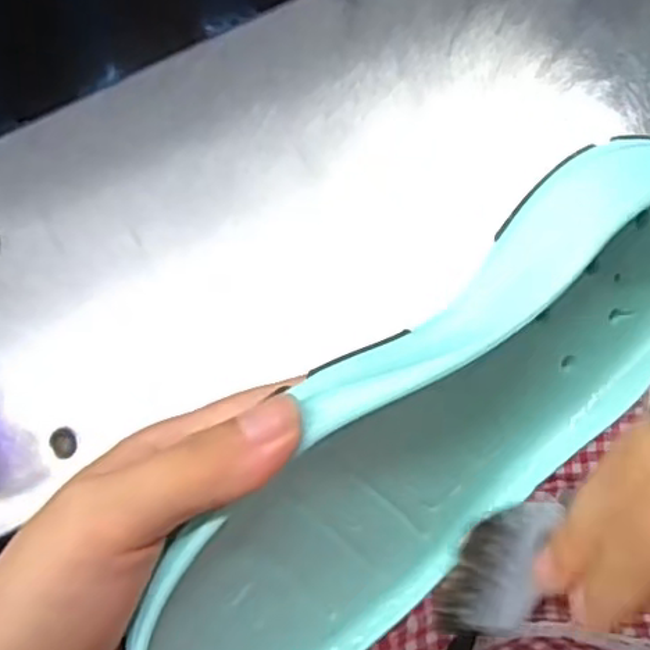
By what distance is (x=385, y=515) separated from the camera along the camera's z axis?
0.250 metres

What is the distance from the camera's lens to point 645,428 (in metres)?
0.162

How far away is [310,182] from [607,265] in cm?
29.4

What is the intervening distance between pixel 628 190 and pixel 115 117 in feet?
1.288

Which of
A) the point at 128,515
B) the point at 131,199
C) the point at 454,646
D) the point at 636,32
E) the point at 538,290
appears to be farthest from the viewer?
the point at 131,199

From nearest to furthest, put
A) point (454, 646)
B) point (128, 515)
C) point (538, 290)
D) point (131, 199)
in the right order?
point (128, 515), point (538, 290), point (454, 646), point (131, 199)

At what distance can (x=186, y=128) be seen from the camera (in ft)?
1.721

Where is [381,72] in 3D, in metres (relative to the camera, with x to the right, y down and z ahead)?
(0.037, -0.161, 0.504)

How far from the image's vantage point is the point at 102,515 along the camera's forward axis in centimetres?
19.4

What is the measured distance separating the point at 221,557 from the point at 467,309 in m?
0.095

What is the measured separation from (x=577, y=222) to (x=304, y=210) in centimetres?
30.4

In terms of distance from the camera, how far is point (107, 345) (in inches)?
20.95

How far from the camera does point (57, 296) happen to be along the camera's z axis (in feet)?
1.762

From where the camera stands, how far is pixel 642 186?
0.717ft

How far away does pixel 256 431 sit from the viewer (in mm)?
205

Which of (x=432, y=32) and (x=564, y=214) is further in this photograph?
(x=432, y=32)

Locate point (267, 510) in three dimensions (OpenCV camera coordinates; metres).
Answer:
(-0.014, 0.050, 0.222)

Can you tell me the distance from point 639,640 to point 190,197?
0.364 meters

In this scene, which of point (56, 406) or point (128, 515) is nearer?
point (128, 515)

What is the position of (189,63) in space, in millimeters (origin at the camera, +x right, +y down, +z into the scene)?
(-84, -169, 529)

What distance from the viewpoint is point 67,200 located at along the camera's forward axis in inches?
20.95

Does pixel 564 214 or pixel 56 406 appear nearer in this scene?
pixel 564 214

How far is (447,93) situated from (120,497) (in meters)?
0.374
